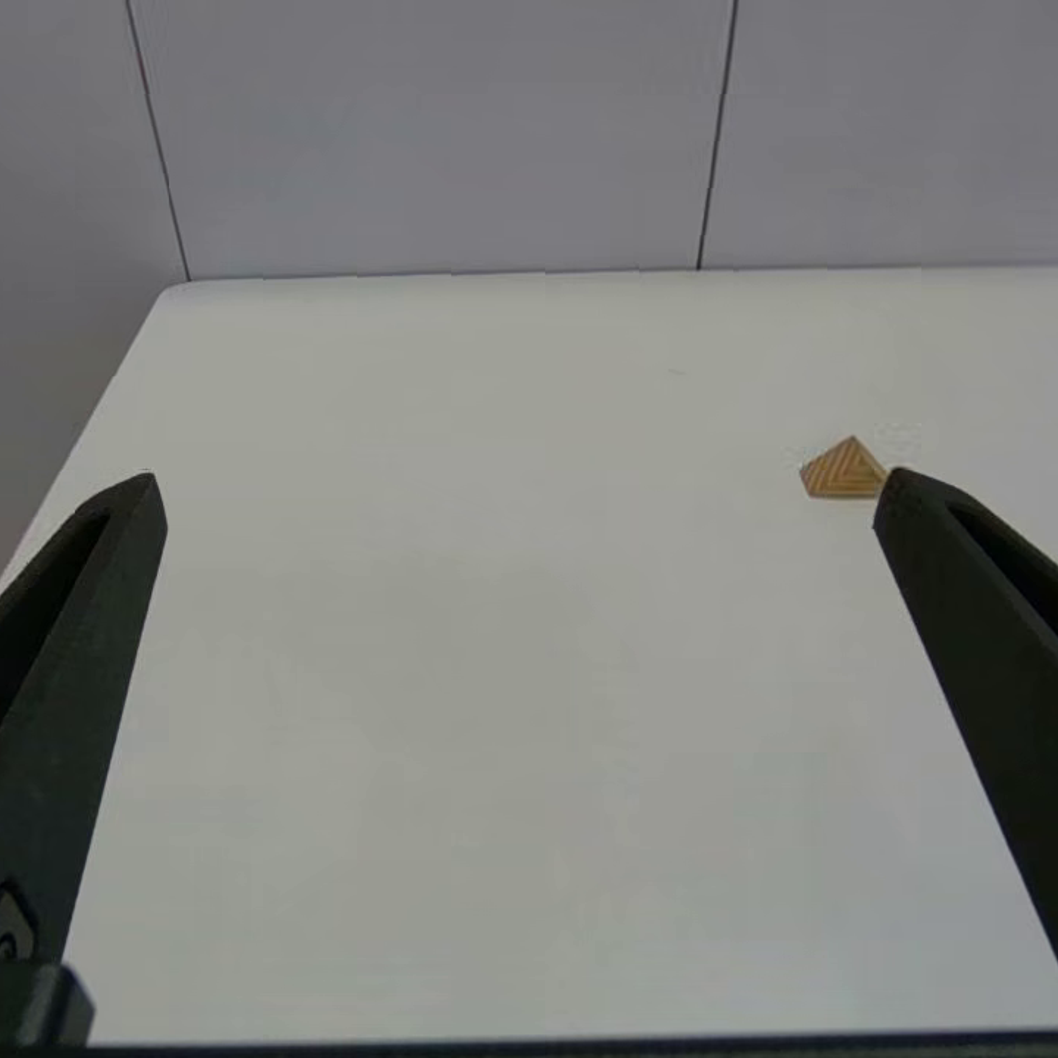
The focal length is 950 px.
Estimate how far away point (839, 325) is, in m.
0.657
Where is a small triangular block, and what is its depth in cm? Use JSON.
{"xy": [839, 475], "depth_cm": 51.2}
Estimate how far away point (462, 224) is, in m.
0.707
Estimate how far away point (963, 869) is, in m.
0.346
